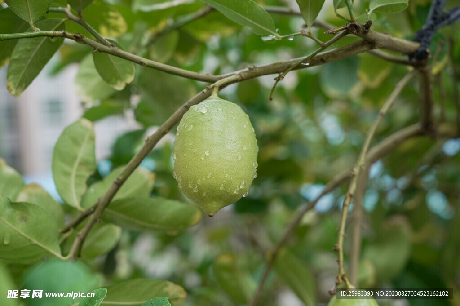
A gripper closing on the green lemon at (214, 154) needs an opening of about 5cm.
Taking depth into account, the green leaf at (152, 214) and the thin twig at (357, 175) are 15cm apart.
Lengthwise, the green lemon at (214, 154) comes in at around 7cm.
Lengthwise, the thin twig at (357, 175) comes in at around 15cm.
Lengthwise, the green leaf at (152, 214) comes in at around 7cm.
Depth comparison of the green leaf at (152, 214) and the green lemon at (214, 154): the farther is the green leaf.
